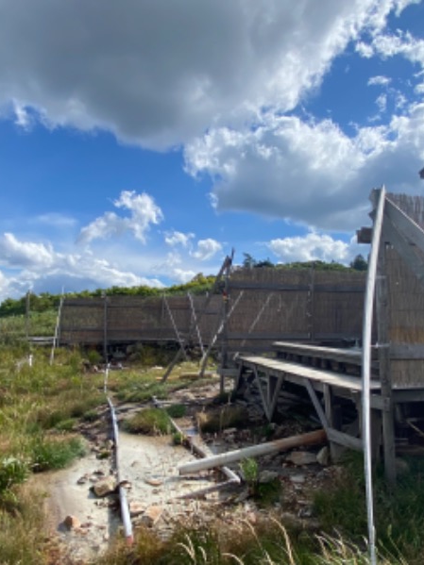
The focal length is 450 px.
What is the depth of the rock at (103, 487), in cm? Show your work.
Opposite edges: (92, 493), (115, 479)
Real size ≈ 24.7 cm
Apparent size = √((115 − 92)² + (493 − 479)²) = 27 px
Distance = focal length × real size ÷ apparent size = 450 × 24.7 ÷ 27 = 411.7 cm
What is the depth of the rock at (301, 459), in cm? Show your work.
Opposite edges: (285, 458), (317, 458)
Real size ≈ 31.9 cm
Apparent size = 317 − 285 = 32 px
Distance = focal length × real size ÷ apparent size = 450 × 31.9 ÷ 32 = 448.6 cm
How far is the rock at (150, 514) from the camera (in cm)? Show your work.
Opposite edges: (140, 516), (161, 516)
Real size ≈ 15.8 cm
Apparent size = 161 − 140 = 21 px
Distance = focal length × real size ÷ apparent size = 450 × 15.8 ÷ 21 = 338.6 cm
